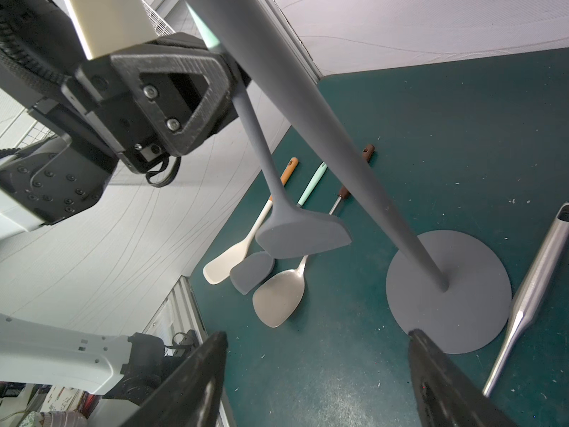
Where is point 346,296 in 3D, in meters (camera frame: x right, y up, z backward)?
(0.099, -0.120, -0.367)

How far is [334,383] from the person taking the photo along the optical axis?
0.322 meters

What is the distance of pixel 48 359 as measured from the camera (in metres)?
0.363

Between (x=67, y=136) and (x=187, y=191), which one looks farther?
(x=187, y=191)

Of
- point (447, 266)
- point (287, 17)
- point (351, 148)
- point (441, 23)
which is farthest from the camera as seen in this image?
point (287, 17)

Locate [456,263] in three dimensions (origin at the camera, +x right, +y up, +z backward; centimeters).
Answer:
(21.7, -5.9, -27.9)

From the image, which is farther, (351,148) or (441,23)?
(441,23)

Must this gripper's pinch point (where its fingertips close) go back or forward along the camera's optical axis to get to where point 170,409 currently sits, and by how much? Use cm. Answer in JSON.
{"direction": "back", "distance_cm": 2.9}

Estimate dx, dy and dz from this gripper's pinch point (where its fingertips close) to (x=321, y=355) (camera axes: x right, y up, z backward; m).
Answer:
(0.044, -0.145, -0.257)

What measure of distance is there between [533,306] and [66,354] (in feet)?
1.888

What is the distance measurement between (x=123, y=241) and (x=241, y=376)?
45.7 cm

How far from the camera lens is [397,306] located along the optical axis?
1.005 feet

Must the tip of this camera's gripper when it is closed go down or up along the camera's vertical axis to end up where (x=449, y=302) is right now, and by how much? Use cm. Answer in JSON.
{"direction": "down", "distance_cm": 5.1}

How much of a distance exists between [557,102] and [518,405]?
352mm

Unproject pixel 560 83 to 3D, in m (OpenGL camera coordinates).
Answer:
(0.385, 0.170, -0.285)

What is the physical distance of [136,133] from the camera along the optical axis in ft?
0.598

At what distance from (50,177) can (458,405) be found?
278mm

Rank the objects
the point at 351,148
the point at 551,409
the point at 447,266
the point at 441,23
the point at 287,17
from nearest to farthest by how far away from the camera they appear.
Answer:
the point at 351,148
the point at 551,409
the point at 447,266
the point at 441,23
the point at 287,17

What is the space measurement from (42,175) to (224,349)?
206 millimetres

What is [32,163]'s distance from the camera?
21.1 cm

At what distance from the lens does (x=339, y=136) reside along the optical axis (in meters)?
0.124

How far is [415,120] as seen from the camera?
432mm

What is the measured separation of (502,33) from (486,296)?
1.363 ft

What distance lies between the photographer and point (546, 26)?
0.308 m

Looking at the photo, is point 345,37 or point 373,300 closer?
point 373,300

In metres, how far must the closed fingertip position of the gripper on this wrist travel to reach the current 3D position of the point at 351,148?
0.094

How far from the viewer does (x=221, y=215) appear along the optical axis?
2.531 feet
